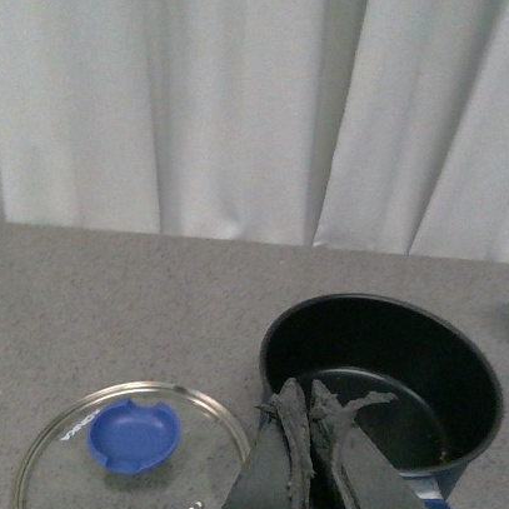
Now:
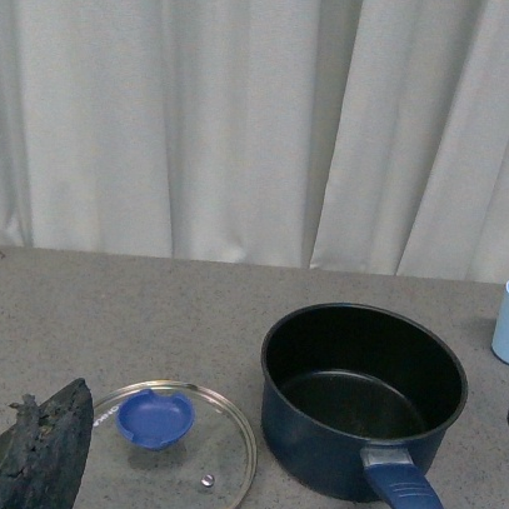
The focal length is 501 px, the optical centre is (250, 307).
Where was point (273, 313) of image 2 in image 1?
[272, 299]
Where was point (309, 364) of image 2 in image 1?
[314, 362]
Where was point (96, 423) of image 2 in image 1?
[67, 436]
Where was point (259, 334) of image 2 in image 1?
[257, 324]
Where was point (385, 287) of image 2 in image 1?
[397, 268]
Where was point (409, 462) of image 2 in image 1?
[437, 496]
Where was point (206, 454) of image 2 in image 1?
[196, 472]
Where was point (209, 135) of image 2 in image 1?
[200, 94]
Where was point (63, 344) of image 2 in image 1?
[34, 336]
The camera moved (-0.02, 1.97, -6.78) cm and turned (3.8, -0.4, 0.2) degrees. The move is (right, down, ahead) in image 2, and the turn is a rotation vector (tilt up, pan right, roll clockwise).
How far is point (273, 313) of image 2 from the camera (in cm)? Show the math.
Same point in image 1: (272, 299)
Lens distortion: small
Without the rotation = (272, 299) rotated by (-3.8, 0.4, -0.2) degrees = (276, 332)
Disparity in y = 332 - 313 = 19 px
Pixels from centre = 332 - 307 = 25 px
Depth = (focal length * move down - pixels from centre * move ahead) / disparity = (501 * 1.97 - 25 * (-6.78)) / 19 = (986.97 - (-169.5)) / 19 = 1156.47 / 19 = 60.9 cm
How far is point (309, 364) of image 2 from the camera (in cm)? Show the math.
Same point in image 1: (314, 362)
Lens distortion: small
Without the rotation = (314, 362) rotated by (-3.8, 0.4, -0.2) degrees = (318, 396)
Disparity in y = 396 - 364 = 32 px
Pixels from centre = 396 - 307 = 89 px
Depth = (focal length * move down - pixels from centre * move ahead) / disparity = (501 * 1.97 - 89 * (-6.78)) / 32 = (986.97 - (-603.42)) / 32 = 1590.39 / 32 = 49.7 cm
